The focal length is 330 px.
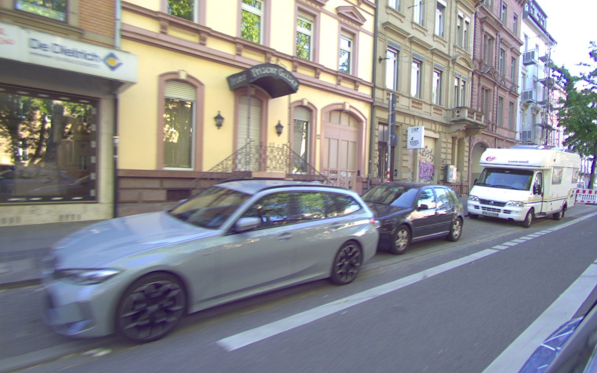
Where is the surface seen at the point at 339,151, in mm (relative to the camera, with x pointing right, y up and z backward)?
(1824, 1519, -14756)

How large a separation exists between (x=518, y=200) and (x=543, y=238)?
2851 millimetres

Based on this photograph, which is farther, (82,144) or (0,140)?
(0,140)

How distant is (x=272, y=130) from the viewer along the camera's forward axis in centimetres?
1190

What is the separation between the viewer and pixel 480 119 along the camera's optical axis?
20915 mm

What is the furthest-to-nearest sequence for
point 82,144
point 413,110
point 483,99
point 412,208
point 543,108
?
point 543,108 → point 483,99 → point 413,110 → point 82,144 → point 412,208

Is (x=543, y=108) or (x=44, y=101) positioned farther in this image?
(x=543, y=108)

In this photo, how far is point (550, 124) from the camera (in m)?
33.7

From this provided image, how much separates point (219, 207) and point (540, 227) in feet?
35.6

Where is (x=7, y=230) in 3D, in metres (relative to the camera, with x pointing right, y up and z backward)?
(-5.85, -0.86, -6.41)

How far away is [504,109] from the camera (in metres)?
26.9

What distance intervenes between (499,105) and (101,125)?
2722 cm

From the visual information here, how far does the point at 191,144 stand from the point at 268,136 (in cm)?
275

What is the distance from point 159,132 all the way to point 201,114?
1.44 metres

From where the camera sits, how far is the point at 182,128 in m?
10.4

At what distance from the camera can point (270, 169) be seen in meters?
10.2

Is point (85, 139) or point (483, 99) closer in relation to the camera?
point (85, 139)

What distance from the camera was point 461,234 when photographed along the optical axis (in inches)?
360

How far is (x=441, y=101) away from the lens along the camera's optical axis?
20.1m

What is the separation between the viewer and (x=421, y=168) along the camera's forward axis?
19.1 m

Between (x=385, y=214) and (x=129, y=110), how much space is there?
713 cm

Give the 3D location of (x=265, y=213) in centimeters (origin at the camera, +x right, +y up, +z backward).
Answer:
(-56, -45, -562)

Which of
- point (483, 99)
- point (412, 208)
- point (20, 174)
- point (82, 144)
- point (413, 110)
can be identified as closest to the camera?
point (412, 208)
